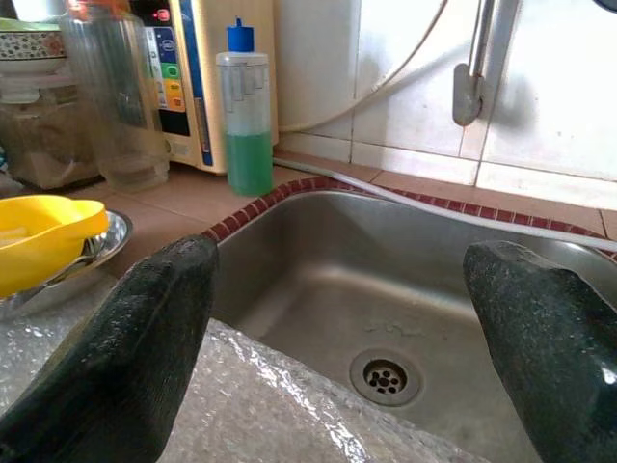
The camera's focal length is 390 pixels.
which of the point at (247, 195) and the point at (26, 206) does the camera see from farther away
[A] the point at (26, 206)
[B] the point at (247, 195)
B
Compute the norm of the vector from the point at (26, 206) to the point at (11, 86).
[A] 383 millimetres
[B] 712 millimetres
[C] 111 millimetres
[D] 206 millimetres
D
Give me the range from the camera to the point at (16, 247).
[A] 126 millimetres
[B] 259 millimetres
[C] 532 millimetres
B
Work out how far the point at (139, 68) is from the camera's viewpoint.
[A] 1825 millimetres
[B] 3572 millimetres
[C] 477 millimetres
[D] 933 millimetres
C
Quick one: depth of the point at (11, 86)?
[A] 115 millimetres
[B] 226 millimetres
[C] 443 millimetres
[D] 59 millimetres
C
